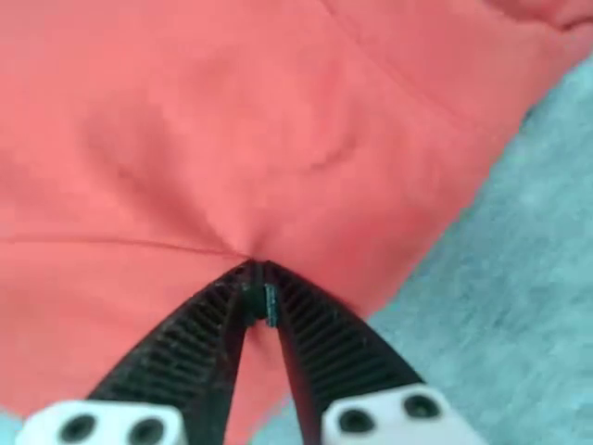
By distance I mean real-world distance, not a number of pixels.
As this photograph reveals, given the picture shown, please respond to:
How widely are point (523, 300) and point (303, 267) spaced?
6.5cm

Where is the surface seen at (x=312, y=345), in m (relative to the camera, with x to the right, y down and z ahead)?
(0.005, 0.029, 0.096)

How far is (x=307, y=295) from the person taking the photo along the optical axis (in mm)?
112

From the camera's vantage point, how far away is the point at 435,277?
12.1cm

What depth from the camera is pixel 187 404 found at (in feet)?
0.263

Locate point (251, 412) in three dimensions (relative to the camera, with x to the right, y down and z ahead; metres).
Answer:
(-0.014, 0.067, 0.145)

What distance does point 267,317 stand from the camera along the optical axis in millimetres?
123

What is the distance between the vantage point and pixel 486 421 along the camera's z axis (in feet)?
0.481

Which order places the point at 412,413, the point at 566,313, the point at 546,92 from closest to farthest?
the point at 412,413 < the point at 546,92 < the point at 566,313

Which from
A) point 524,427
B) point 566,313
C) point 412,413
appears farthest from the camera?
point 524,427

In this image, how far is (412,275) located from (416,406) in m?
0.047

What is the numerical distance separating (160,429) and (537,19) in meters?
0.113

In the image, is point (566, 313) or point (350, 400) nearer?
point (350, 400)

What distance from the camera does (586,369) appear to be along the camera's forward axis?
135 millimetres

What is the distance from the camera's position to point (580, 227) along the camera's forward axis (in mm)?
112

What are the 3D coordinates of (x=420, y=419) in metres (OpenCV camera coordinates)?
(0.023, 0.036, 0.076)

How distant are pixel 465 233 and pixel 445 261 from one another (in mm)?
10

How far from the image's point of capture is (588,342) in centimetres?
13.0

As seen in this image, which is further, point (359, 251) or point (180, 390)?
point (359, 251)

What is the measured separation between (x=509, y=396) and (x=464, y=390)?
0.015 metres

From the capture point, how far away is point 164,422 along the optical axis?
0.237 feet

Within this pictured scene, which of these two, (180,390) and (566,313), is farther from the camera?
(566,313)

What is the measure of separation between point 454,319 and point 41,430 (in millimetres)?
108
